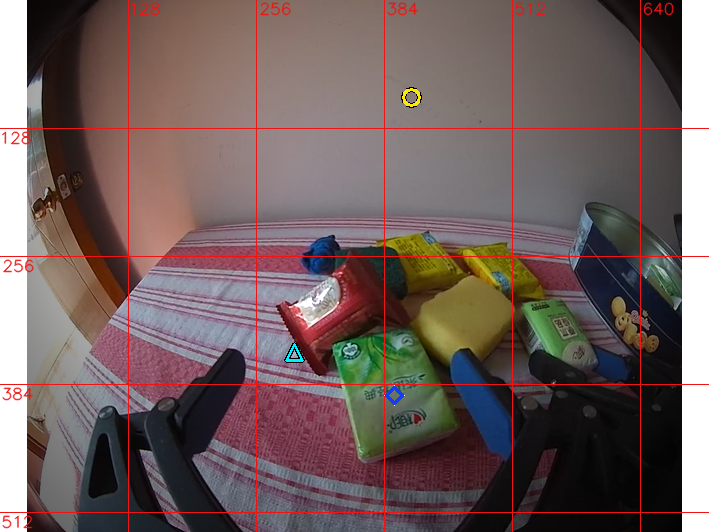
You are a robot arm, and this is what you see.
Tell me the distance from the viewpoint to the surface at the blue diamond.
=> Around 4.6 inches
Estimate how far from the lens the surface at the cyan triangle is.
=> Around 7.1 inches
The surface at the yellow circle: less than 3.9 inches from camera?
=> No
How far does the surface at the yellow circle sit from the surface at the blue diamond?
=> Around 12.1 inches
